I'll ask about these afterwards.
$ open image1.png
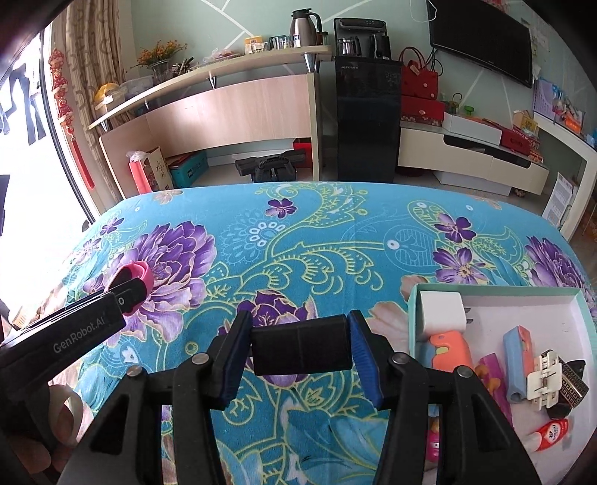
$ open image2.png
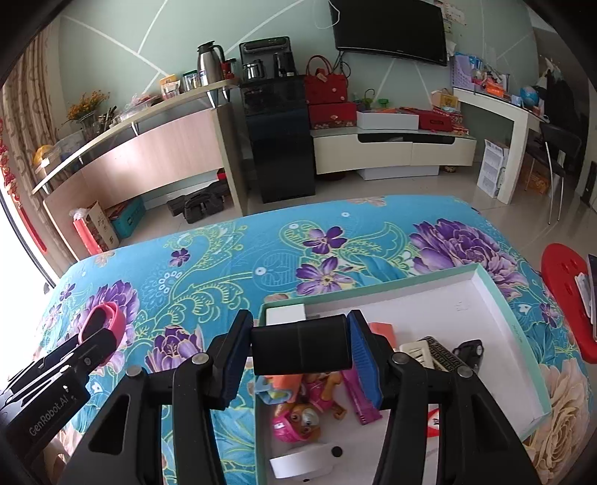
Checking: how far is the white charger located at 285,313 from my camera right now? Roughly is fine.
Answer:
0.24 metres.
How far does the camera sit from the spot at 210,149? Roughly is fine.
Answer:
1.20 metres.
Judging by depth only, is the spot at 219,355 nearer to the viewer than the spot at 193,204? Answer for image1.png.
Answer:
Yes.
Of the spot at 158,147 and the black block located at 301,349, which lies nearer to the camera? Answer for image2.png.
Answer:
The black block located at 301,349.
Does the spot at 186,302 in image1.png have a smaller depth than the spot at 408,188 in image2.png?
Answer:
Yes.
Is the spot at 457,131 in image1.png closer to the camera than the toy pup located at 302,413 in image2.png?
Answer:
No.
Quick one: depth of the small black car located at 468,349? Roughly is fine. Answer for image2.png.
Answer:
0.16 metres.
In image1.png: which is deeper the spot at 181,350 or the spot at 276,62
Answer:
The spot at 276,62.
